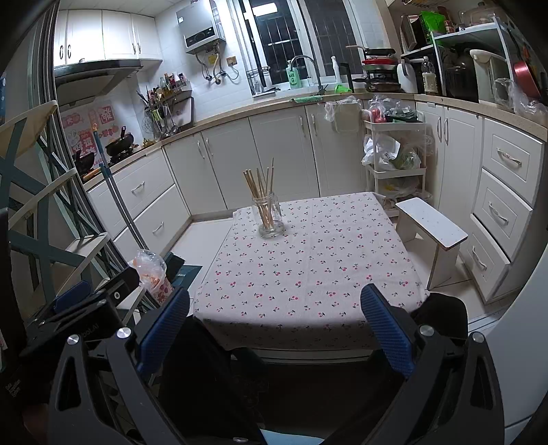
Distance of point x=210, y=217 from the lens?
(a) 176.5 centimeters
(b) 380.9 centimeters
a
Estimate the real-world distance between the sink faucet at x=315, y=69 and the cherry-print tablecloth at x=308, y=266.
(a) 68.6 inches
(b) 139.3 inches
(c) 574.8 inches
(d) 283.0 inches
a
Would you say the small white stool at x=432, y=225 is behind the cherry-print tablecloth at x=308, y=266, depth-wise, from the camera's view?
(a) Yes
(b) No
a
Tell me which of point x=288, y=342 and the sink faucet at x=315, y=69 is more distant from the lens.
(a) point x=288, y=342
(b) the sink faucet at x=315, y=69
b
